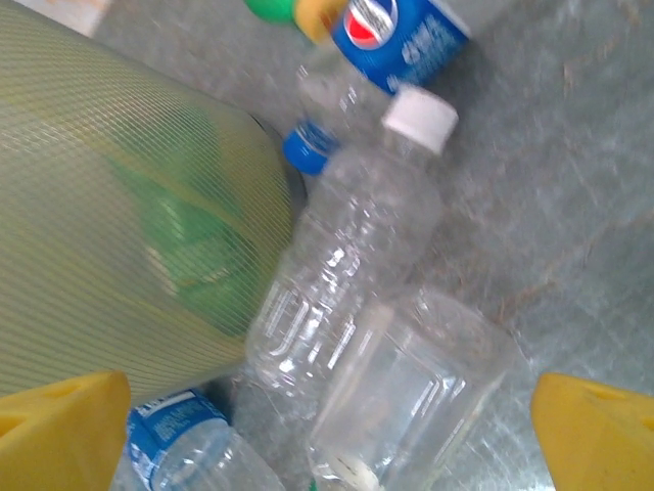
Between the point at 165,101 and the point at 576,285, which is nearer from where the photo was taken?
the point at 576,285

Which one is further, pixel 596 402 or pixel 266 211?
pixel 266 211

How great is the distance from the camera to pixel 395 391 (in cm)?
17.7

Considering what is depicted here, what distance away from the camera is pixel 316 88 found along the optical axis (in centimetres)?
20.6

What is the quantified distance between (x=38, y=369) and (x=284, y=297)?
0.331ft

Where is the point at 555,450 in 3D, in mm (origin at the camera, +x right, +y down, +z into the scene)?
(48, 45, 85)

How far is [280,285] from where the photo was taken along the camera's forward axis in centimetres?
20.0

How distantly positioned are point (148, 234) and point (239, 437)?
0.188m

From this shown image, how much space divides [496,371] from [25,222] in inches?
7.51

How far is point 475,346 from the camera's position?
0.582 feet

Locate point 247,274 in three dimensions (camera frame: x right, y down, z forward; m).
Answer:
(-0.046, 0.018, 0.222)

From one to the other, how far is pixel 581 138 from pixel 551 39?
0.166 ft

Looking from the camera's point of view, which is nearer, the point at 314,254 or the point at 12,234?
the point at 12,234

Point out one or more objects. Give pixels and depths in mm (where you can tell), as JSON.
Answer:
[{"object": "clear white-capped bottle", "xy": [353, 257]}, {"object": "blue-labelled bottle", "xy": [401, 42], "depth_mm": 176}]

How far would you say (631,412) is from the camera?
0.233 feet

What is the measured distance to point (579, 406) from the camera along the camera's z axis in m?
0.077

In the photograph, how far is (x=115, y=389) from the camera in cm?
8.7

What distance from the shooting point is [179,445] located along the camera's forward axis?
0.265m
